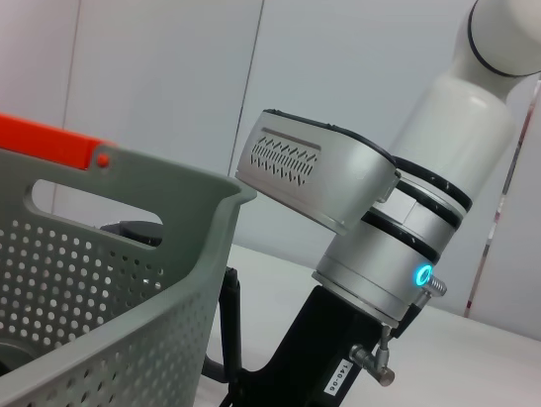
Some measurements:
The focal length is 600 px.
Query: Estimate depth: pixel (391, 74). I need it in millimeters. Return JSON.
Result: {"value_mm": 823}
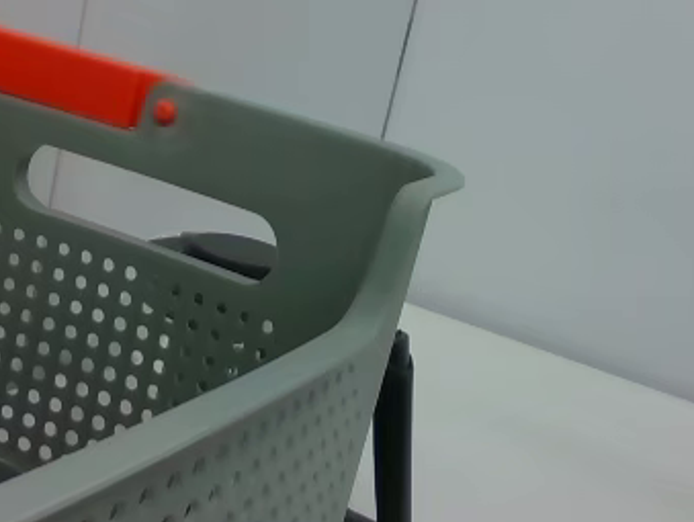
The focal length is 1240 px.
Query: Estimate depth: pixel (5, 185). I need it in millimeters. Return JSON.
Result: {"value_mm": 468}
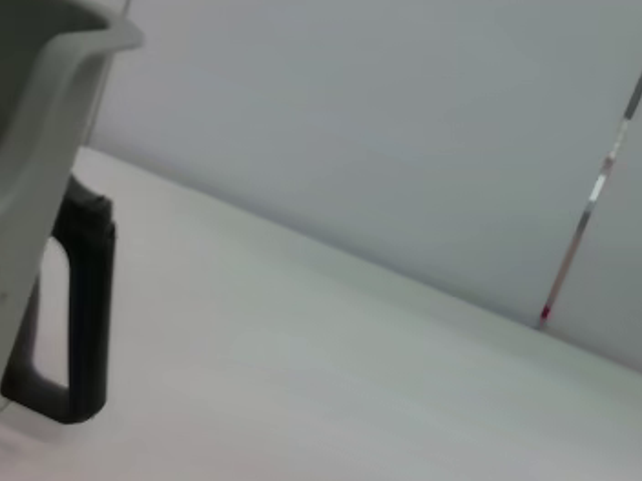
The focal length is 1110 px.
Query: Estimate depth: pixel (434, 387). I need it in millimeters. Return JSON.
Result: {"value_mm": 648}
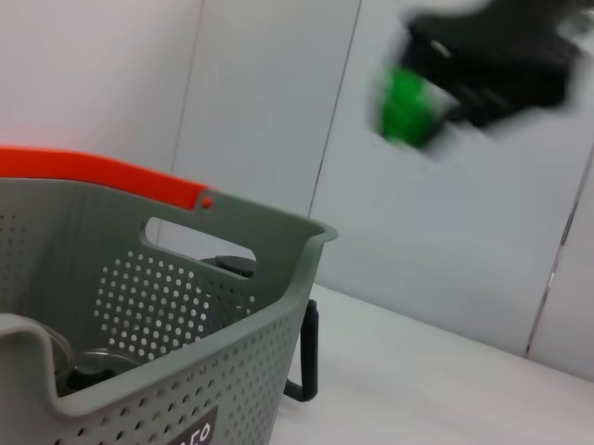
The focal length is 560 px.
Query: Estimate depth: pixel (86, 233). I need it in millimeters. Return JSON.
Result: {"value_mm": 483}
